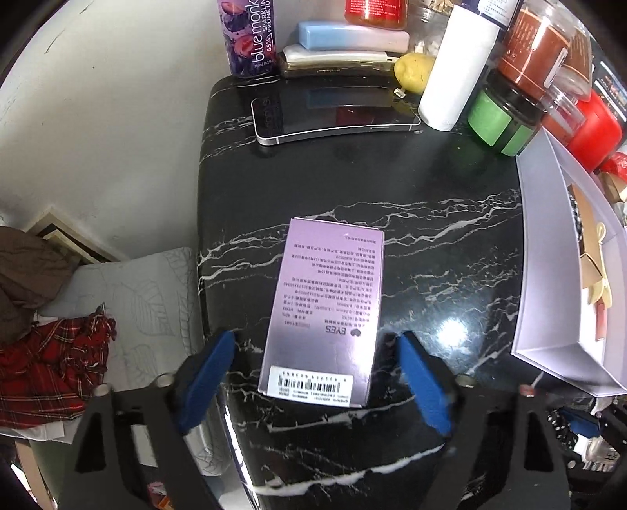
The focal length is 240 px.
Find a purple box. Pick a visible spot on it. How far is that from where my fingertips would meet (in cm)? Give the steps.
Where the fingertips would meet: pixel (312, 328), depth ≈ 13.1 cm
Purple box: pixel (323, 306), depth ≈ 10.9 cm
Forward = object depth − fingertip depth = 10.9 − 13.1 = -2.2 cm
Right of the fingertips ≈ 0.5 cm
Down from the fingertips ≈ -1.6 cm
Distance = √(forward² + right² + down²) = √((-2.2)² + 0.5² + (-1.6)²) = 2.8 cm
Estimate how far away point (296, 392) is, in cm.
9.5
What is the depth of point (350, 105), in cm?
17.7
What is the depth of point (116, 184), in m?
0.315
